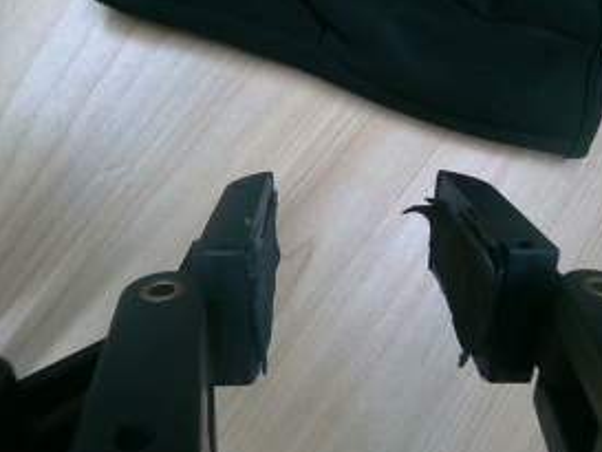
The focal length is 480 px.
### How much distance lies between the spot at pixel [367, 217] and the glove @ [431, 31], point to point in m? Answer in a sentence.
The spot at pixel [367, 217] and the glove @ [431, 31] are 0.067 meters apart.

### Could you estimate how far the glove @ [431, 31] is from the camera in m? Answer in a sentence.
The scene depth at the glove @ [431, 31] is 0.161 meters.

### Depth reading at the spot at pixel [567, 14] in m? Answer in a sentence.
From the viewpoint of this photo, the spot at pixel [567, 14] is 0.172 meters away.

